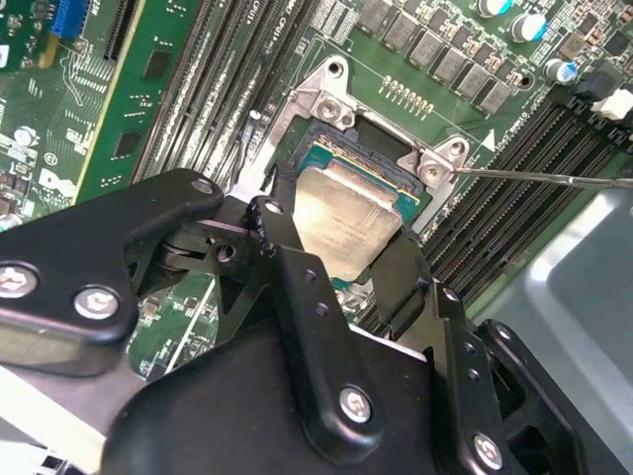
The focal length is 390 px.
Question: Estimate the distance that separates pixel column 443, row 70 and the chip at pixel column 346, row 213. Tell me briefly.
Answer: approx 5.9 centimetres

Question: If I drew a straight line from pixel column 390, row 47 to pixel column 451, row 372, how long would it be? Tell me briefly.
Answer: roughly 10.8 centimetres

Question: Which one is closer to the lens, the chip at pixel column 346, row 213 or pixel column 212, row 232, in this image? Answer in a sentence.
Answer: Pixel column 212, row 232 is closer.

